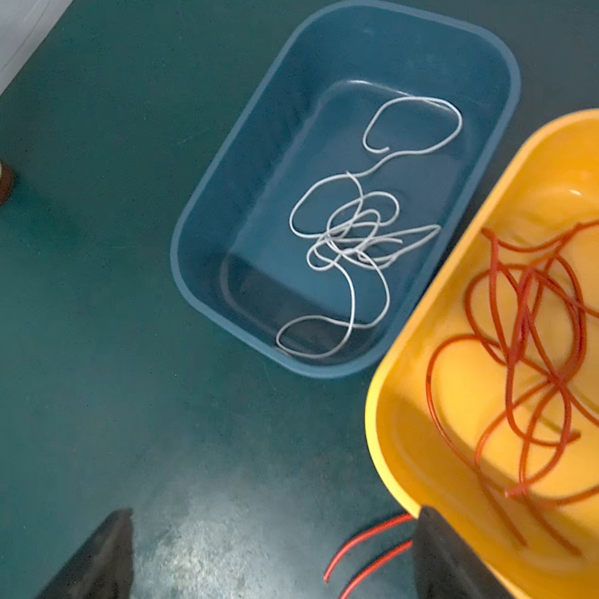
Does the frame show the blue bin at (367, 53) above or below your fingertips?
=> above
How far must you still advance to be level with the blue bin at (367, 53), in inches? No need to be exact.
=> 13 inches
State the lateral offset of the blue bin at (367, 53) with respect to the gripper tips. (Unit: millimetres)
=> 87 millimetres right
